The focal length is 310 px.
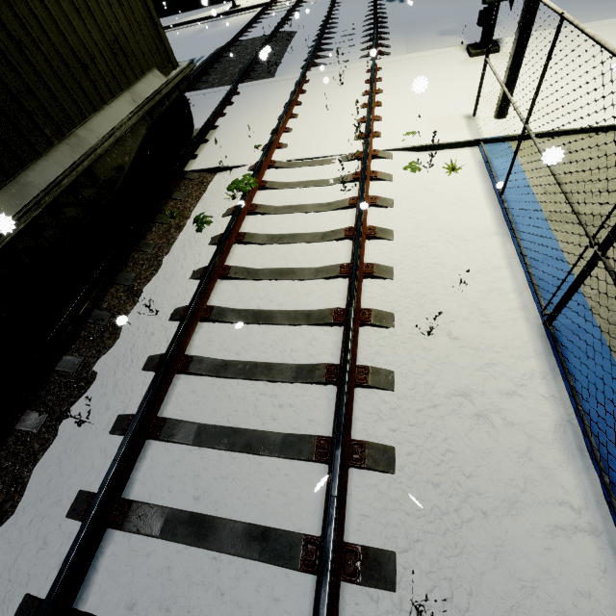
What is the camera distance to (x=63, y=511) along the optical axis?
300 cm

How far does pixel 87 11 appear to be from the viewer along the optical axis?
4.85 metres

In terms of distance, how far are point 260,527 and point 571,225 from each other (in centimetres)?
514

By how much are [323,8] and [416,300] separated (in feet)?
63.0

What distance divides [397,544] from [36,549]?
3284 mm

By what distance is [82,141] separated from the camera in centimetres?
463

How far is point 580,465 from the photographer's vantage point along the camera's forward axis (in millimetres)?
2559

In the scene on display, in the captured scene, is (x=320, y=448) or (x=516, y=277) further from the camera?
(x=516, y=277)

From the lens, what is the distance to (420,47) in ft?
32.6

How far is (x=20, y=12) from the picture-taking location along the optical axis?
3.94 m

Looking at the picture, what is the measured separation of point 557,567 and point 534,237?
3.60 meters

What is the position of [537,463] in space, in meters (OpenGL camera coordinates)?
(1.95, -1.32, -2.62)

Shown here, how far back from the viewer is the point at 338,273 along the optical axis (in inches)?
162

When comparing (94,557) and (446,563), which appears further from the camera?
(94,557)

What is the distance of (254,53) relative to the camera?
41.9ft

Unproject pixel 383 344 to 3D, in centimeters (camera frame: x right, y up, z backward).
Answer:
(85, -41, -346)

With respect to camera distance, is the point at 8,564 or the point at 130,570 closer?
the point at 130,570

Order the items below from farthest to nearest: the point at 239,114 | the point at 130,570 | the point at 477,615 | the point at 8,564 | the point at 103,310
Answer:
the point at 239,114
the point at 103,310
the point at 8,564
the point at 130,570
the point at 477,615

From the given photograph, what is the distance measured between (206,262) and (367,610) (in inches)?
175

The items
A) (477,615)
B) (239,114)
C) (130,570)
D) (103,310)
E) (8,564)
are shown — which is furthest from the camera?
(239,114)

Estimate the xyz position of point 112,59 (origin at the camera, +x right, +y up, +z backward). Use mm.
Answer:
(-3373, 4285, -5305)

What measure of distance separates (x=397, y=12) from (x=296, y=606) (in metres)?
18.6

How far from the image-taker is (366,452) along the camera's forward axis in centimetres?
273
